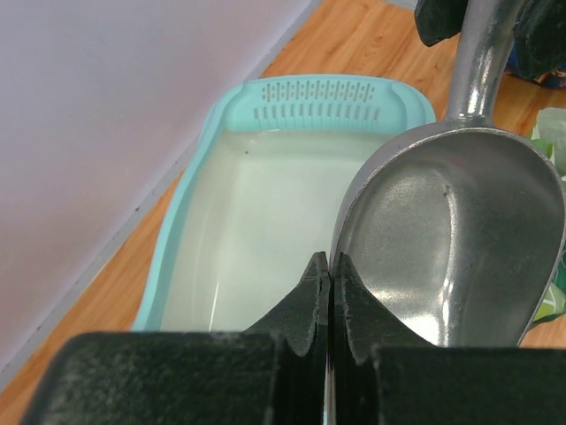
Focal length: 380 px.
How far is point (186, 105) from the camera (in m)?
0.635
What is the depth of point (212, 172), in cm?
56.7
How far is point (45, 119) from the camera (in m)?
0.461
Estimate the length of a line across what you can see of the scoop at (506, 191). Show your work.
Actual span ≈ 6.2 cm
Edges: (411, 129), (565, 229)
Span in the image = √((565 − 411)² + (229 − 129)²) = 184 px
